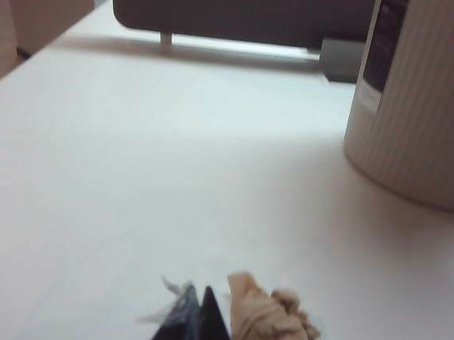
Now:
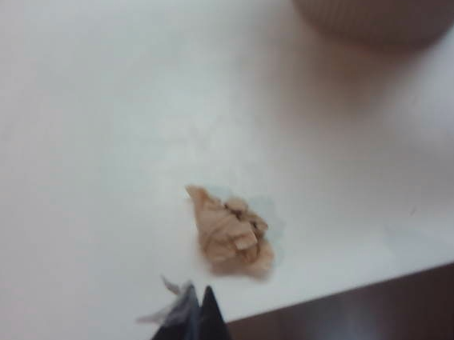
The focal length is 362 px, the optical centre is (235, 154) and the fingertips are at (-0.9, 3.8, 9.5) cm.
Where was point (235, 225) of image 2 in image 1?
[283, 317]
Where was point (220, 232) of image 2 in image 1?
[265, 321]
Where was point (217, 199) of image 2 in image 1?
[264, 289]
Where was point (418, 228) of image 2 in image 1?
out of view
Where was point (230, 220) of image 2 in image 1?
[278, 310]
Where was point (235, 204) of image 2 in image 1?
[286, 292]
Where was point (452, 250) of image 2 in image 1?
out of view
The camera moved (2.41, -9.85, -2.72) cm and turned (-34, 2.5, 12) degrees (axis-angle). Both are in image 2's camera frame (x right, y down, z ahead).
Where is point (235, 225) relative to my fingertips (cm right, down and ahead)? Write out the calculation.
Match in image 1: (283, 317)
Lens distortion: small
Without the rotation = (283, 317) rotated by (34, -2.5, -12) degrees = (272, 82)
Parallax in y = 82 - 225 = -143 px
Pixels from centre = 82 - 154 = -72 px
Depth = (focal length · move down - pixels from centre · move ahead) / parallax = (362 · (-9.85) - (-72) · (-2.72)) / (-143) = (-3565.7 - 195.84) / (-143) = -3761.54 / (-143) = 26.3 cm
Right of the camera = (x - centre x) · depth / focal length = (235 - 235) · 26.3 / 362 = 0.0 cm
Down from the camera = (y - centre y) · depth / focal length = (225 - 154) · 26.3 / 362 = 5.2 cm
Offset = (right, down, depth) - fingertips = (0.0, 5.2, 26.3) - (-0.9, 3.8, 9.5) = (0.9, 1.4, 16.8) cm
Between the fingers? no
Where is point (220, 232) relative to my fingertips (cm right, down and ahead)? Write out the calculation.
Match in image 1: (265, 321)
Lens distortion: small
Without the rotation = (265, 321) rotated by (34, -2.5, -12) degrees = (257, 89)
Parallax in y = 89 - 232 = -143 px
Pixels from centre = 89 - 154 = -65 px
Depth = (focal length · move down - pixels from centre · move ahead) / parallax = (362 · (-9.85) - (-65) · (-2.72)) / (-143) = (-3565.7 - 176.8) / (-143) = -3742.5 / (-143) = 26.2 cm
Right of the camera = (x - centre x) · depth / focal length = (220 - 235) · 26.2 / 362 = -1.1 cm
Down from the camera = (y - centre y) · depth / focal length = (232 - 154) · 26.2 / 362 = 5.6 cm
Offset = (right, down, depth) - fingertips = (-1.1, 5.6, 26.2) - (-0.9, 3.8, 9.5) = (-0.2, 1.8, 16.7) cm
Between the fingers? no
